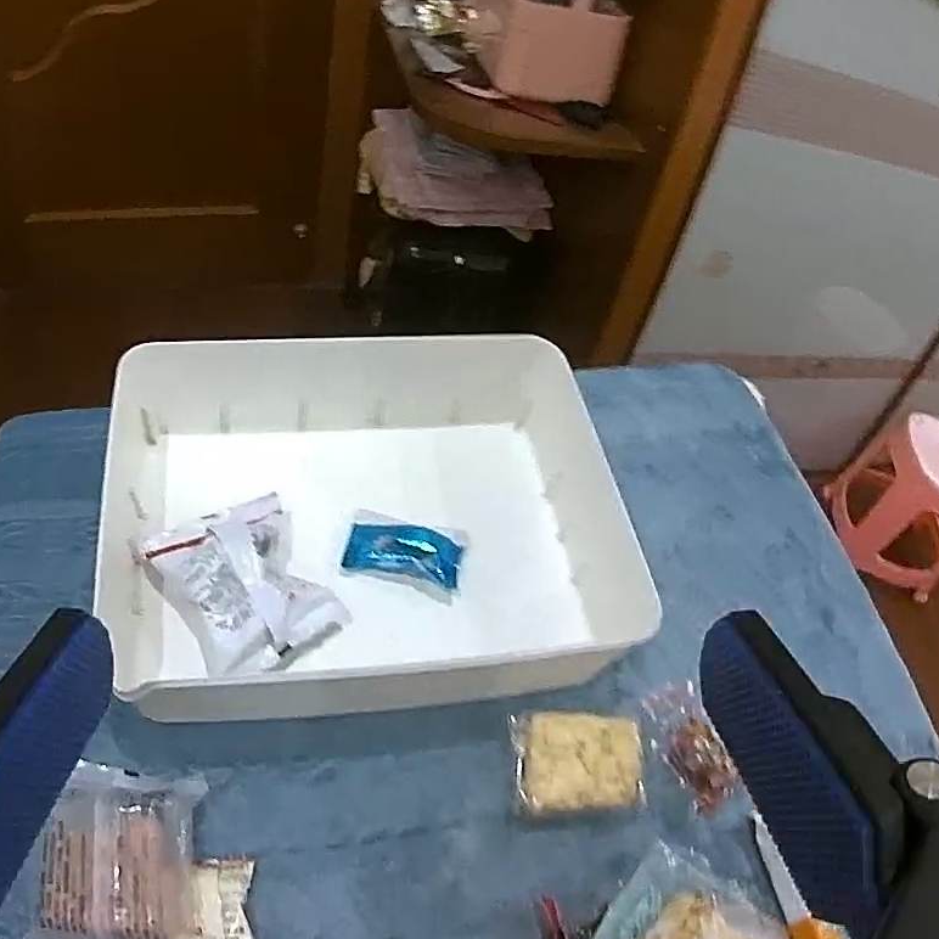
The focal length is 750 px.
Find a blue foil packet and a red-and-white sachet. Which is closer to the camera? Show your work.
Blue foil packet: at (404, 549), depth ≈ 49.4 cm
Red-and-white sachet: at (221, 938), depth ≈ 31.5 cm
Compare the depths: 31.5 < 49.4
Closer to the camera: red-and-white sachet
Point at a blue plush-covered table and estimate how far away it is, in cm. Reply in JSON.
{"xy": [696, 512], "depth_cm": 56.4}
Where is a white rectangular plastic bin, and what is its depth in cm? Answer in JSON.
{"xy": [617, 549], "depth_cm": 45.1}
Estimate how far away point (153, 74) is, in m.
1.317
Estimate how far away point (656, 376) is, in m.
0.665
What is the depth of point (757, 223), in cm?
98.2
